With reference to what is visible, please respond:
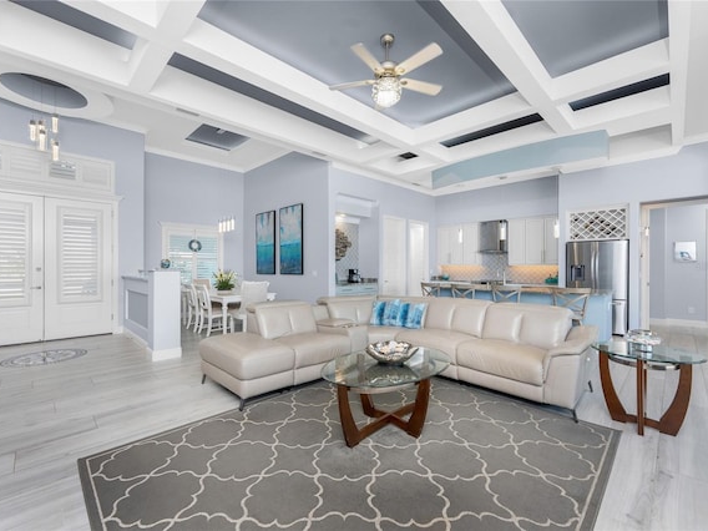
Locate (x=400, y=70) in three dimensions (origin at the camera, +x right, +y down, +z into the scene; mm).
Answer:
(389, -1649, 2943)

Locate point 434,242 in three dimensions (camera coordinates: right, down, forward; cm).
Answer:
(198, -57, 871)

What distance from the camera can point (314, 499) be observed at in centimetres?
184

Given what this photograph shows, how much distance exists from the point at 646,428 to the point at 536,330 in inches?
43.5

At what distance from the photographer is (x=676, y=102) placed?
4000mm

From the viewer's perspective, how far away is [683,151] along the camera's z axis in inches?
215

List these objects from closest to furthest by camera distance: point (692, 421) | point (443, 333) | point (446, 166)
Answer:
point (692, 421)
point (443, 333)
point (446, 166)

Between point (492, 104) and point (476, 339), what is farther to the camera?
point (492, 104)

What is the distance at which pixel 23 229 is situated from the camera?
501 cm

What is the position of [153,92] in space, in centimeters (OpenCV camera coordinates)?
(-215, -185, 362)

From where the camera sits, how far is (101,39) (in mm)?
3311

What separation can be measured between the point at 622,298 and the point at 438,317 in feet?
12.2

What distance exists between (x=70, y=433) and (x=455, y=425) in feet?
9.47

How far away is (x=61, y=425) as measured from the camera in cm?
257

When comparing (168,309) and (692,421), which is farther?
(168,309)

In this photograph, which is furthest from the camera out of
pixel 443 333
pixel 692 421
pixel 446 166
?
pixel 446 166

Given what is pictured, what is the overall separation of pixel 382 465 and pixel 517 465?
0.85m

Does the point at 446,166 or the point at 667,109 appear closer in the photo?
the point at 667,109

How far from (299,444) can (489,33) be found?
11.1 ft

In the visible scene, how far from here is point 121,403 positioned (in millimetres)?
3004

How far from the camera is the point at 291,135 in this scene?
4947 mm

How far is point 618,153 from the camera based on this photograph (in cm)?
589

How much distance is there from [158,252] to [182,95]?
4.28m
